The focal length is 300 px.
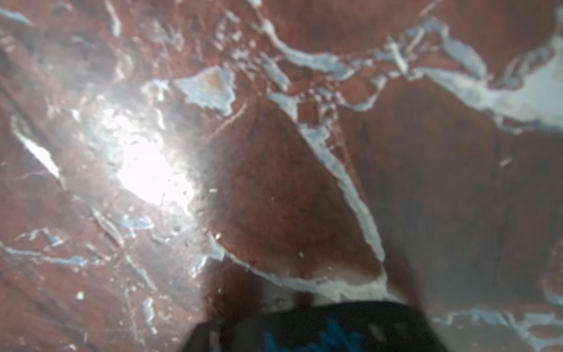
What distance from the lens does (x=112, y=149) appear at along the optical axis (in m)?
0.074

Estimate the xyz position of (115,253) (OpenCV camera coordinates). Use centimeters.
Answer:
(-5.0, 2.2, 8.8)

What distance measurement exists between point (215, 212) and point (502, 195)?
0.239 ft

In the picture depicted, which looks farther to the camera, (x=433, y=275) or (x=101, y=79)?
(x=433, y=275)

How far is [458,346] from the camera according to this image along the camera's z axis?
0.104 metres

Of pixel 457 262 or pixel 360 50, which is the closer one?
pixel 360 50

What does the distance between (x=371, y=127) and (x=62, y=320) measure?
0.380ft

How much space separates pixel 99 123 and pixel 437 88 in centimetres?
8.0

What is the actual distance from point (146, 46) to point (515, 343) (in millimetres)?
132

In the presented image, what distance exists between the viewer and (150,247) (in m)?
0.088

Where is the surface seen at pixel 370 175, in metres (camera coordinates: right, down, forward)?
(0.022, 0.000, 0.078)

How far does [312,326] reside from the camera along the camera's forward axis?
0.249ft

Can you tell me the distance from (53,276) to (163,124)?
0.065m

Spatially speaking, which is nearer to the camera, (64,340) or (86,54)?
(86,54)

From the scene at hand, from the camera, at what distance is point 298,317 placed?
7.8 centimetres

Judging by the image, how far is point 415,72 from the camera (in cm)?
6.8

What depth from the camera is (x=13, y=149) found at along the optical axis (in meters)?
0.074

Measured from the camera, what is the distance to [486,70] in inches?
2.70

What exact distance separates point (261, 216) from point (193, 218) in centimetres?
1.9

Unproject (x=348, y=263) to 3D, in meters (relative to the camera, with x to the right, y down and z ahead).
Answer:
(0.019, 0.023, 0.090)

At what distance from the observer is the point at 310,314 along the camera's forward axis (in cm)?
7.9
